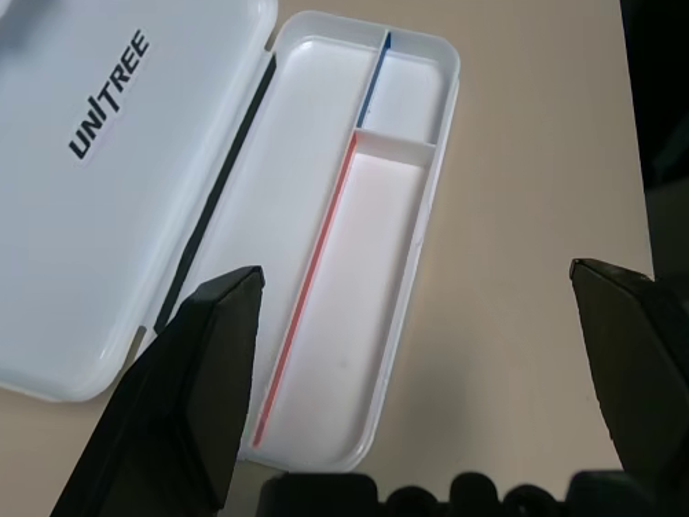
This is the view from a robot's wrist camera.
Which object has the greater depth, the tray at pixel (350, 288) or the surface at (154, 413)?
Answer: the tray at pixel (350, 288)
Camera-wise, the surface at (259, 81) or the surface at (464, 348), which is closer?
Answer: the surface at (464, 348)
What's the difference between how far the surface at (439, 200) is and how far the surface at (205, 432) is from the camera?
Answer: ~15.0 centimetres
